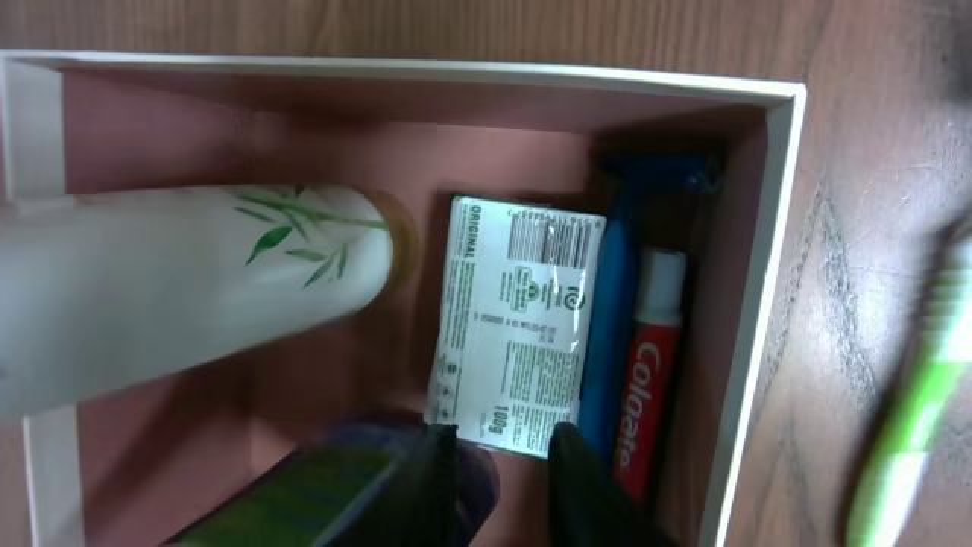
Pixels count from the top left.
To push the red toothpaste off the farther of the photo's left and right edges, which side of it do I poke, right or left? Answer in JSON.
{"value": "right"}
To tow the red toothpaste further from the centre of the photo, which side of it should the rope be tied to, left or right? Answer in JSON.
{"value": "right"}
